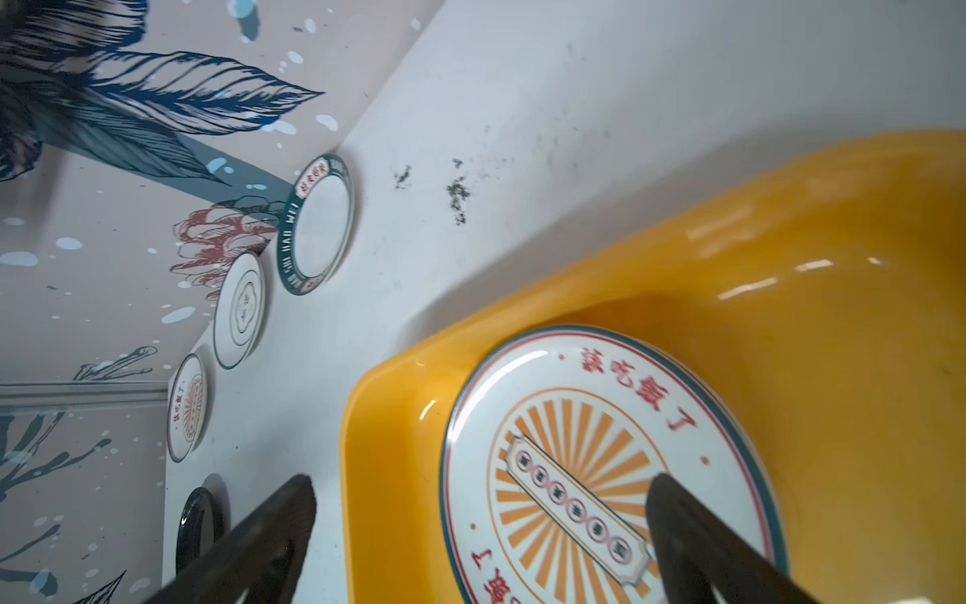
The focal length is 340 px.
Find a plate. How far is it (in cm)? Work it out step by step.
Pixel: (581, 413)
Opposite edges: (440, 465), (761, 465)
Size in pixels = 761 - 440 = 321 px
Real size: about 17.6 cm
Distance = focal length * real size / size in pixels = 340 * 17.6 / 321 = 18.6 cm
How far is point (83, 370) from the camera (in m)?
0.660
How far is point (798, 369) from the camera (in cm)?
16.7
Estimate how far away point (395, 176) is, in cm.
38.8
